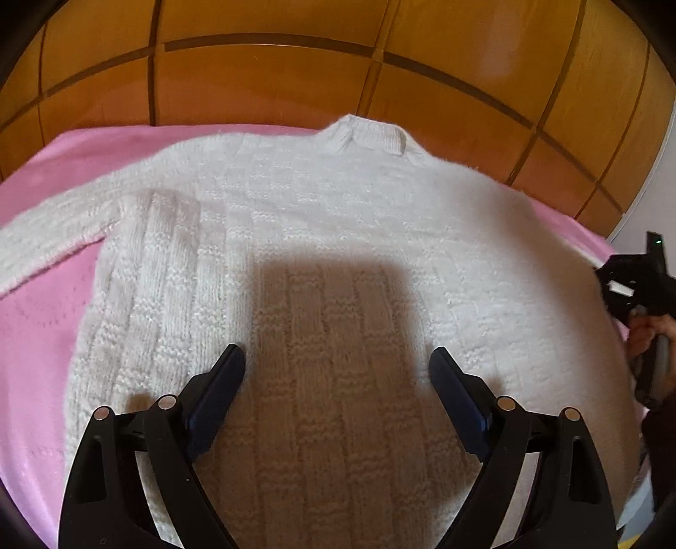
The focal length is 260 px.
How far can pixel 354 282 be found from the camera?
13.5 centimetres

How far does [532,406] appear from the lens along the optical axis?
10.1 centimetres

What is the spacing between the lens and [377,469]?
8.0cm

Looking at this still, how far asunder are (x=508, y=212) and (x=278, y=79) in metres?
0.39

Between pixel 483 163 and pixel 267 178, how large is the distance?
1.681 feet

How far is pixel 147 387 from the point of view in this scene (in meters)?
0.07

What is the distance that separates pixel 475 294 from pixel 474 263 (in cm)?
3.1

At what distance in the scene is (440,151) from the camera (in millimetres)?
449

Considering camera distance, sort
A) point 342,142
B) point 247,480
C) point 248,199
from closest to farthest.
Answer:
point 247,480
point 248,199
point 342,142

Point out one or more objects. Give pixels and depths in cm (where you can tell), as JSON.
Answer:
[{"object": "white knit sweater", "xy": [338, 220], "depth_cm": 17.0}, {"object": "panelled wooden wall", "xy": [275, 76], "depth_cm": 30.8}, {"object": "pink bedspread", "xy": [38, 338]}]

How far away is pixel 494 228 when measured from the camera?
0.21 metres

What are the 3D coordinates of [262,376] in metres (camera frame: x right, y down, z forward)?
(-0.030, 0.037, 0.096)

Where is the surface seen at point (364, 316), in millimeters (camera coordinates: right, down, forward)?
(13, 16, 123)

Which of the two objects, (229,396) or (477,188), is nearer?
(229,396)

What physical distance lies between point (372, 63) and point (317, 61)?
0.09 m

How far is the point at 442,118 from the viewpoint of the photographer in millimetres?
392

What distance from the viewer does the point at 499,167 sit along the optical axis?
0.48 m

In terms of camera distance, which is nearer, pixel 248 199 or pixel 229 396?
pixel 229 396
